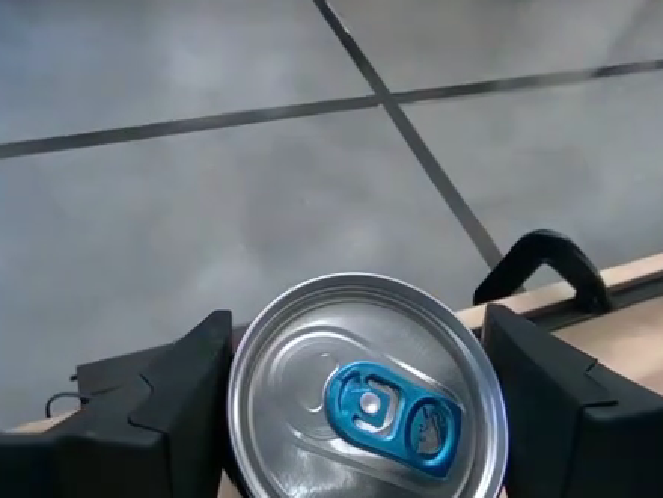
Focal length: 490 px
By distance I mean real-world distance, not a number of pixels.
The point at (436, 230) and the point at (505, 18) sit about 1.71m from each other.
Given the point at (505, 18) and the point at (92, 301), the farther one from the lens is the point at (505, 18).
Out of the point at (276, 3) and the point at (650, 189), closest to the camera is the point at (650, 189).
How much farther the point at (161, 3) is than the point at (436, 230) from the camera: 0.53m.
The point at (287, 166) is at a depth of 1.80m.
